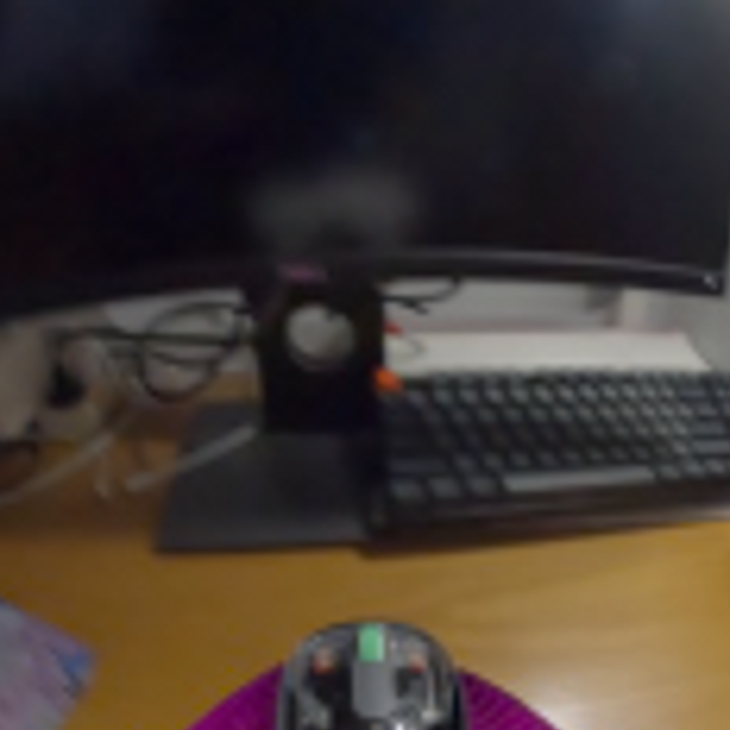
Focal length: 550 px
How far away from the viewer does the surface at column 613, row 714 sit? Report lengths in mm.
240mm
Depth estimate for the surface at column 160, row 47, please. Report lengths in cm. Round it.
24cm
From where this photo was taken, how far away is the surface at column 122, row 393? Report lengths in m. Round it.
0.55m
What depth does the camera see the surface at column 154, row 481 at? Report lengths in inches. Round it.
17in
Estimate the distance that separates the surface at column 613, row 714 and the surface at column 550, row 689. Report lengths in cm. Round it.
4cm
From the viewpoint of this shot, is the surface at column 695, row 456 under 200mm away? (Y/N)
N
